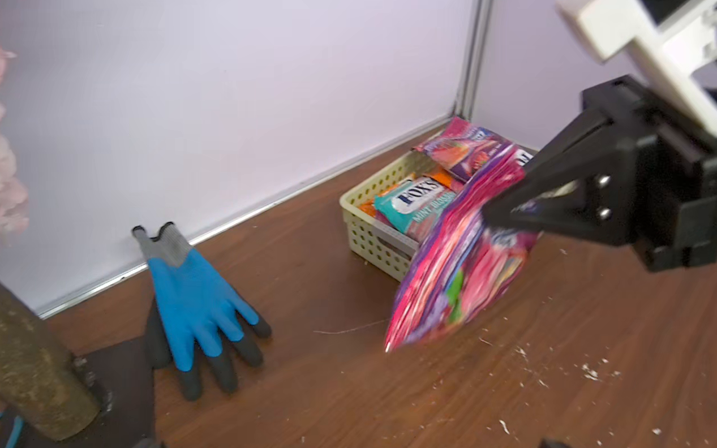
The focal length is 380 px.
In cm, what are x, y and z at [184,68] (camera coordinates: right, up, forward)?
(-21.9, 18.2, 47.6)

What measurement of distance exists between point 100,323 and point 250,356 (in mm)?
208

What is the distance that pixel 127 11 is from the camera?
412 millimetres

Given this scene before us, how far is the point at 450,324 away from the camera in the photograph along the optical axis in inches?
9.78

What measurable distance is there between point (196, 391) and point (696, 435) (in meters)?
0.487

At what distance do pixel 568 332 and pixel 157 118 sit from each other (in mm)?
560

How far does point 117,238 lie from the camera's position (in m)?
0.521

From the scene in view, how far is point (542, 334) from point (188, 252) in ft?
1.482

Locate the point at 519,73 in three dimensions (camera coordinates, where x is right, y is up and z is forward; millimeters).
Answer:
(321, 278, 778)

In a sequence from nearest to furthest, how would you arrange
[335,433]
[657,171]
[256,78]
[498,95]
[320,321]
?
[657,171], [335,433], [320,321], [256,78], [498,95]

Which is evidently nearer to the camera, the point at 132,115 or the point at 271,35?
the point at 132,115

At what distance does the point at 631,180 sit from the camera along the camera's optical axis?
0.204 meters

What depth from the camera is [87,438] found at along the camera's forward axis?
356 mm

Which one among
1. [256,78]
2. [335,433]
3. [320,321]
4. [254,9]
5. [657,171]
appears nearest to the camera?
[657,171]

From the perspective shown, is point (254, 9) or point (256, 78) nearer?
point (254, 9)

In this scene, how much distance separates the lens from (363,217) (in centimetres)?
47.8

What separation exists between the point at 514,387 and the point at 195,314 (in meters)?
0.357

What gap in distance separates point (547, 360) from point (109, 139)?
1.852 ft

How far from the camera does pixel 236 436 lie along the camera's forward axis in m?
0.362

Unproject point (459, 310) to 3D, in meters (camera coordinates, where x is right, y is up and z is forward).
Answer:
(0.065, -0.053, 0.247)

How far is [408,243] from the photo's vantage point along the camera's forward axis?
1.447ft

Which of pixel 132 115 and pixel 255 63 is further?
pixel 255 63

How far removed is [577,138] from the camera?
222mm
